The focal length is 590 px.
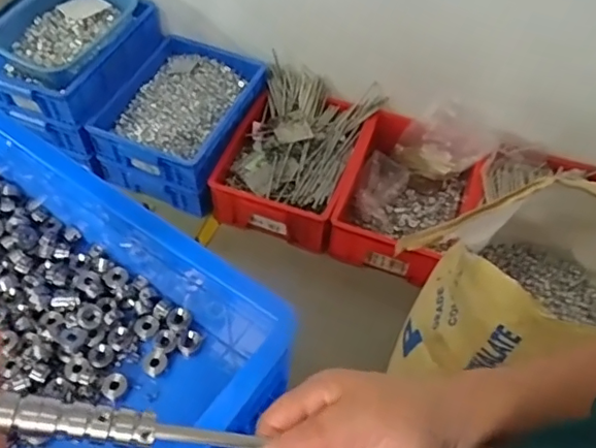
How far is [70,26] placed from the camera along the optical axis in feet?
5.056

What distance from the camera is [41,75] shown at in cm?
143.6

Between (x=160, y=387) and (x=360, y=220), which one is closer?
(x=160, y=387)

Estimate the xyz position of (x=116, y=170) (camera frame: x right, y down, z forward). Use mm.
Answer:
(-478, -139, 1537)

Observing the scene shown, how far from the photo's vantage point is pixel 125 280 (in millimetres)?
500

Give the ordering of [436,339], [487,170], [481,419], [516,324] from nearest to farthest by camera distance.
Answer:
[481,419] → [516,324] → [436,339] → [487,170]

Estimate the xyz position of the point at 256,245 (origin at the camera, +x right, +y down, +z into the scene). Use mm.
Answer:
(-109, 55, 1526)

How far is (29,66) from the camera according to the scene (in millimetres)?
1424

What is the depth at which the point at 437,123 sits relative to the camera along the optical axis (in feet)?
4.870

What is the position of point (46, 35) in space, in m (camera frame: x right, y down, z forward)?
(-0.653, -0.489, 1.521)

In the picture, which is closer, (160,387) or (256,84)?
(160,387)

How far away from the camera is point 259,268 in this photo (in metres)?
1.548

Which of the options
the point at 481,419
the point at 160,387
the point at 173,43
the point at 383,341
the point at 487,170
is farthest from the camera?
the point at 173,43

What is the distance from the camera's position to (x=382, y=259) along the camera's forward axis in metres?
1.375

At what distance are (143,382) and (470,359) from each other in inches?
21.67

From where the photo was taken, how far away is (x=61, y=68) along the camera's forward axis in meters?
1.460

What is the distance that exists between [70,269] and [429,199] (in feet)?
3.834

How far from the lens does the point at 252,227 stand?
1.508 metres

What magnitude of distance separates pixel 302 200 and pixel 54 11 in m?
0.853

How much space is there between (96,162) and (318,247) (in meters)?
0.625

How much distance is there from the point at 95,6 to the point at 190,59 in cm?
28.4

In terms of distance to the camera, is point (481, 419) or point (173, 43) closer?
point (481, 419)

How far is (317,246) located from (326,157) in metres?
0.249
